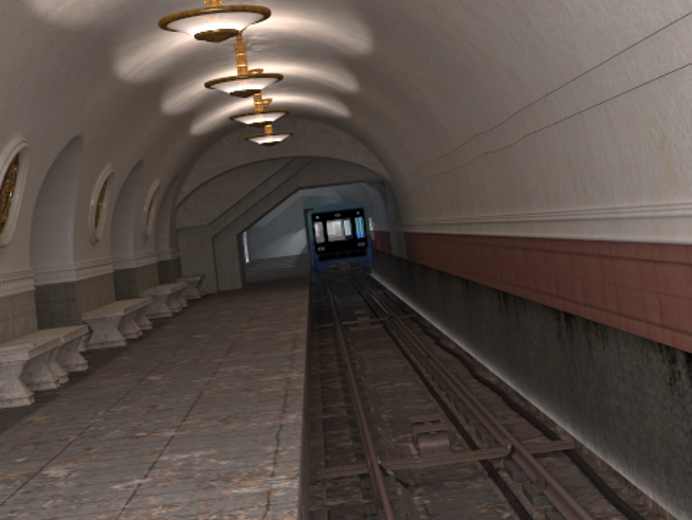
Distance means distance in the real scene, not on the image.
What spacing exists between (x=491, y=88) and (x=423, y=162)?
366 inches

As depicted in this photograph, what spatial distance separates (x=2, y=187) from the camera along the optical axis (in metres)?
13.3

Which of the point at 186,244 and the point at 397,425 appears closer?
the point at 397,425

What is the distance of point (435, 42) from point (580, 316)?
11.6ft

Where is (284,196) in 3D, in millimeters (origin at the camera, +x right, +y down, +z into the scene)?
(-1596, -1637, 32859)

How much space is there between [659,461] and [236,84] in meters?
8.01

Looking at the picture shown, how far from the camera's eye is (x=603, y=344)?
10897mm

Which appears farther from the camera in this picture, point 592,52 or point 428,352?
point 428,352

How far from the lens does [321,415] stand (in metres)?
16.3

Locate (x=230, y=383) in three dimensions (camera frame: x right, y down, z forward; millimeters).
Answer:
(-1052, 1121, 11783)

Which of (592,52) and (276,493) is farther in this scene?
(592,52)

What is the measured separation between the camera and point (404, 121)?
20498 mm

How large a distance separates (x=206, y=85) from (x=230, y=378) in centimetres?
489

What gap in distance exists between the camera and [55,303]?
17.8 metres

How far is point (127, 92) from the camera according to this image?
17115mm

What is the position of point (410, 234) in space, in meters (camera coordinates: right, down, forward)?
(1.48, -0.60, 29.25)

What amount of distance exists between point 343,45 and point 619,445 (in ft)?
25.9

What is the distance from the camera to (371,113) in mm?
23045

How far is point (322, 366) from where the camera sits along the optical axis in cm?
2188

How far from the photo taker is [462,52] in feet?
41.0

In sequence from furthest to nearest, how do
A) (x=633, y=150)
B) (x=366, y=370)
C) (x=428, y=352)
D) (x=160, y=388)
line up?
(x=366, y=370) → (x=428, y=352) → (x=160, y=388) → (x=633, y=150)

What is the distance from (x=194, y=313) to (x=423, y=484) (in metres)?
12.5

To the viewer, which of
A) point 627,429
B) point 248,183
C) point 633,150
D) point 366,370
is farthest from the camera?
point 248,183
